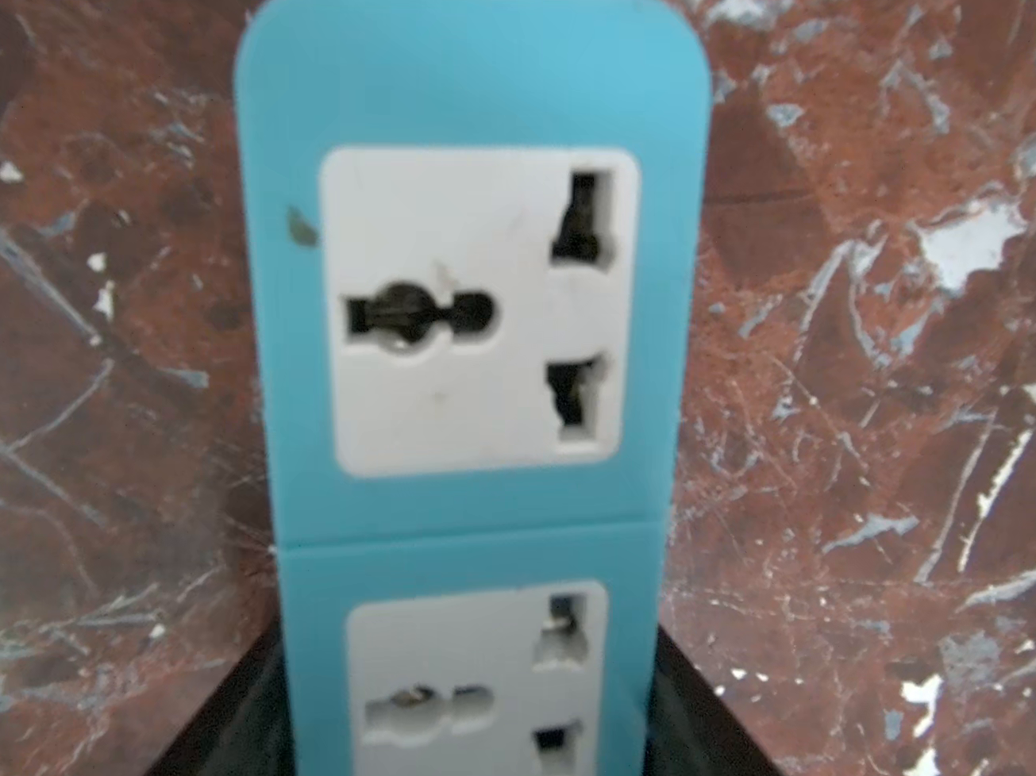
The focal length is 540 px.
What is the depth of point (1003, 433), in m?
0.113
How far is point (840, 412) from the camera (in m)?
0.106
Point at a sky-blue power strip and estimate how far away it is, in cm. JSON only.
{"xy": [472, 83], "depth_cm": 5.3}
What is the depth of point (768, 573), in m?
0.113
